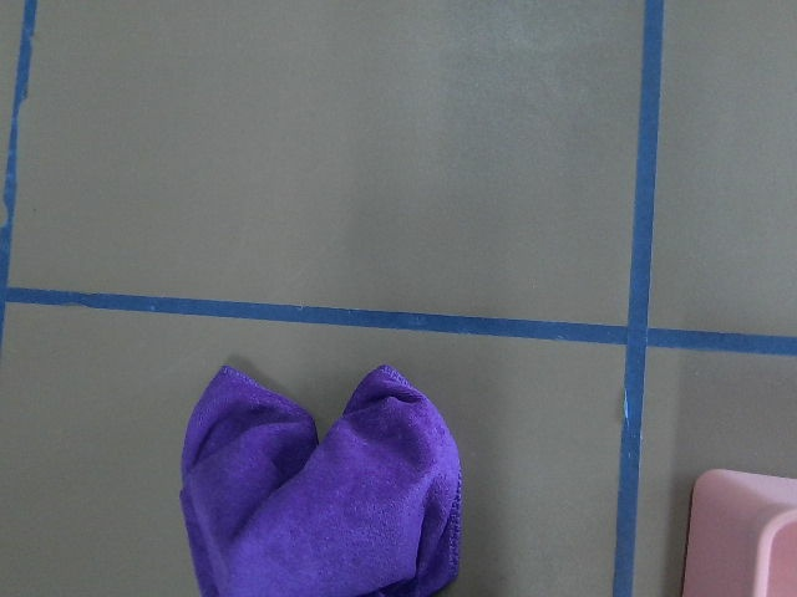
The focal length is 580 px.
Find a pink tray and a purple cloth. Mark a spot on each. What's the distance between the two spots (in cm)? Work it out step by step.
Pink tray: pixel (742, 525), depth ≈ 22.8 cm
Purple cloth: pixel (350, 515), depth ≈ 27.5 cm
Difference across the image ≈ 16.0 cm
Depth difference = 27.5 - 22.8 = 4.7 cm
Total distance = sqrt(difference across the image^2 + depth difference^2) = sqrt(16.0^2 + 4.7^2) = 16.7 cm
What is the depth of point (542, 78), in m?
0.330
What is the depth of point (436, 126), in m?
0.340
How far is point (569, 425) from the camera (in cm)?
32.0
